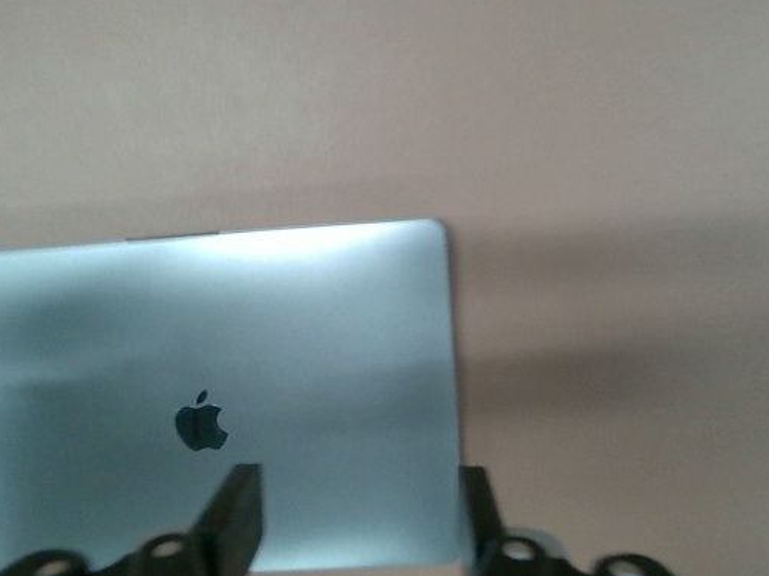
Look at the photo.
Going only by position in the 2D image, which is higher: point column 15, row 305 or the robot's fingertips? point column 15, row 305
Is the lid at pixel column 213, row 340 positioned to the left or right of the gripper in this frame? left
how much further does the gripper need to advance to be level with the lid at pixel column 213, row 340 about 0.180 m
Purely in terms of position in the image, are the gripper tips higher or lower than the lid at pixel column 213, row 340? lower
